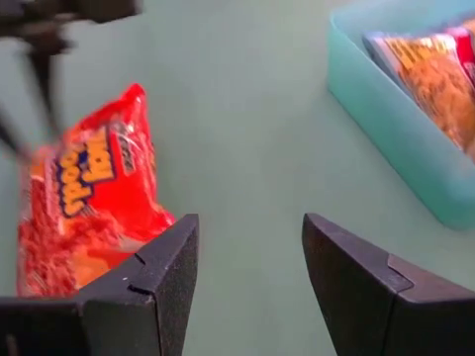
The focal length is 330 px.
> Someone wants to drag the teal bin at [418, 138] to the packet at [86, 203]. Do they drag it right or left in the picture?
Left
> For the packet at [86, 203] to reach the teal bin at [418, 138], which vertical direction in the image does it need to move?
Up
